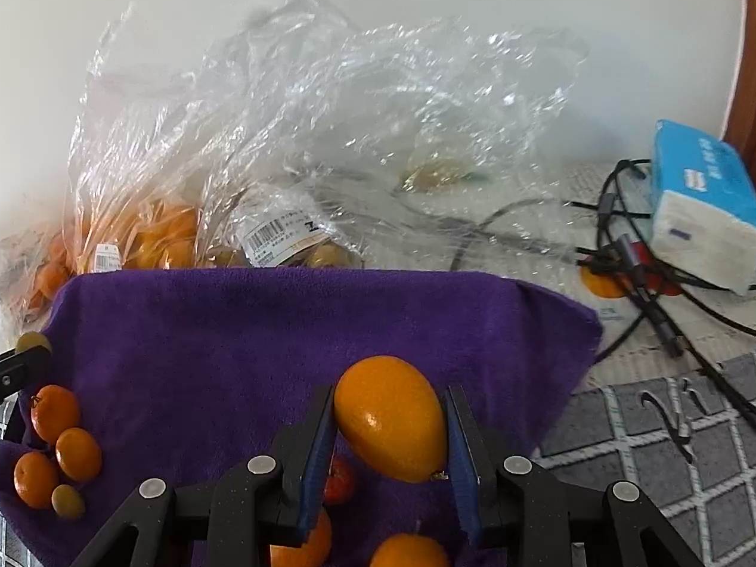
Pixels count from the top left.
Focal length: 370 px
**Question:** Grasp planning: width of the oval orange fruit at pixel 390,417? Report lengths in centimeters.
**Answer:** Just about 3.0 cm.

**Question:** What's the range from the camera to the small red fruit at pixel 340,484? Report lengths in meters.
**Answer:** 0.134 m.

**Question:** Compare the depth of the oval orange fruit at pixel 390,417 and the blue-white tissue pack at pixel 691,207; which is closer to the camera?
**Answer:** The oval orange fruit.

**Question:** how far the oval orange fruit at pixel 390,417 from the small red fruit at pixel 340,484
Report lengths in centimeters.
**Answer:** About 5.7 cm, straight-line.

